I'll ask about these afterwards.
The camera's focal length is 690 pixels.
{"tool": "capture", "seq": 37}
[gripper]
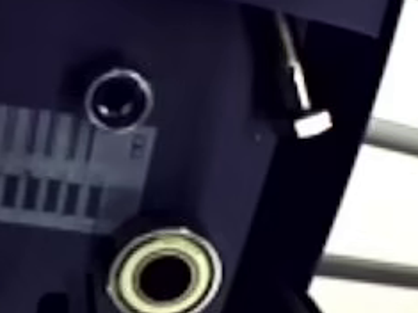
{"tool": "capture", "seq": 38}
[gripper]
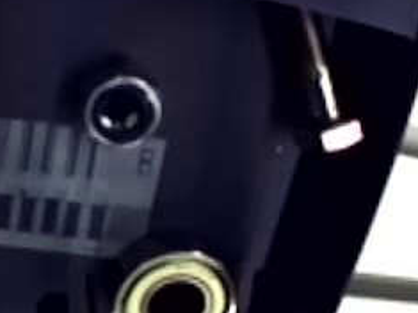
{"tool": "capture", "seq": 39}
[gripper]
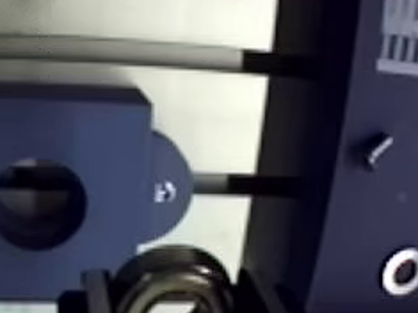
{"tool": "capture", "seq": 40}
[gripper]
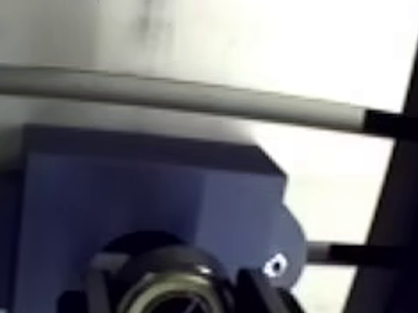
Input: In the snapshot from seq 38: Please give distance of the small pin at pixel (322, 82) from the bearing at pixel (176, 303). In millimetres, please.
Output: 70 millimeters.
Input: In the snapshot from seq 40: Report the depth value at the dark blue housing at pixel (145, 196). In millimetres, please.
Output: 188 millimeters.
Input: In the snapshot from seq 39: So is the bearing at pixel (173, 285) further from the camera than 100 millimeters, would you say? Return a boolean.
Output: True
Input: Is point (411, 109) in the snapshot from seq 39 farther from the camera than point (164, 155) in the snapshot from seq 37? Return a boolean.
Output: True
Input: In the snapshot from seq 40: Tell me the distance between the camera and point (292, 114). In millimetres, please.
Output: 225 millimeters.
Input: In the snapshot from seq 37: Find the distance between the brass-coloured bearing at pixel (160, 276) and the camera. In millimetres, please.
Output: 203 millimeters.
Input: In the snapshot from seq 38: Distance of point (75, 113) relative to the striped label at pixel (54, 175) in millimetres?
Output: 17 millimeters.
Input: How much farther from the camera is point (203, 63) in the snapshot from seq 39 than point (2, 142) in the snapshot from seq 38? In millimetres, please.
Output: 101 millimeters.
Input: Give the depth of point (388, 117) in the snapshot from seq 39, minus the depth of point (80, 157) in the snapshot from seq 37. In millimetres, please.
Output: 87 millimeters.
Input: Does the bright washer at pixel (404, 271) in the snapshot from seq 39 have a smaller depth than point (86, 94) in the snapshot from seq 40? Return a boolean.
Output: False
